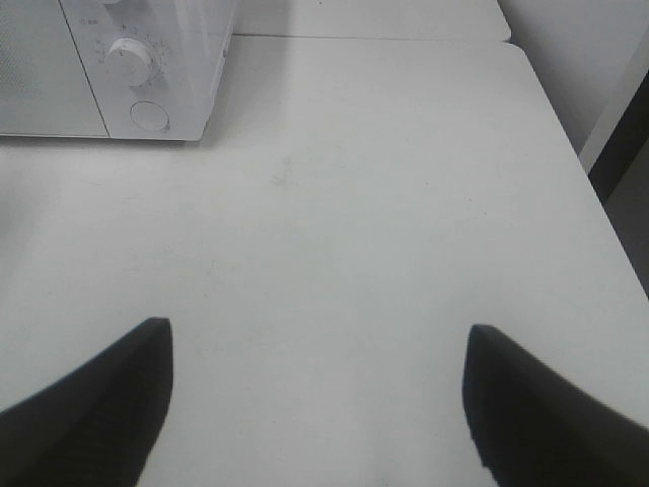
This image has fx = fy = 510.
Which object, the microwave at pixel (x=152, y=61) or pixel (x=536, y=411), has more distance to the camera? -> the microwave at pixel (x=152, y=61)
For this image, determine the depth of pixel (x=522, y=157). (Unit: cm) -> approx. 53.7cm
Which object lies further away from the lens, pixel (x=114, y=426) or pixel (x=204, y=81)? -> pixel (x=204, y=81)
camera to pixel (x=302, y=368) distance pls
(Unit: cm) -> approx. 37.3cm
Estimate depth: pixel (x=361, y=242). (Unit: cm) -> approx. 45.5cm
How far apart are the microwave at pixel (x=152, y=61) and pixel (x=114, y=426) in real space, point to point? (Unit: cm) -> approx. 42.3cm
